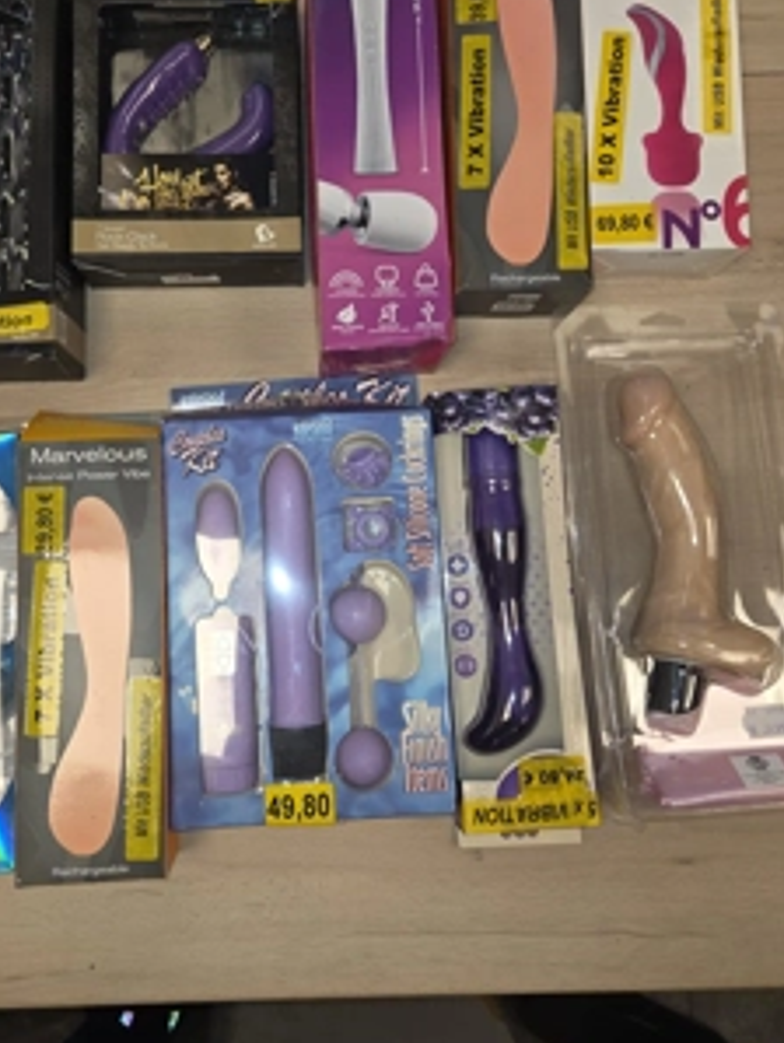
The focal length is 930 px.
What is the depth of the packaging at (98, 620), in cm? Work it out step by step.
Edges: (92, 416), (88, 882)
Actual size ≈ 28.8 cm
Size in pixels = sqrt((92 - 88)^2 + (882 - 416)^2) = 466 px
Depth = focal length * actual size / size in pixels = 930 * 28.8 / 466 = 57.5 cm
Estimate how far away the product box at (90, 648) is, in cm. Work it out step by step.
Edges: (90, 415), (90, 881)
Actual size ≈ 28.9 cm
Size in pixels = 881 - 415 = 466 px
Depth = focal length * actual size / size in pixels = 930 * 28.9 / 466 = 57.7 cm
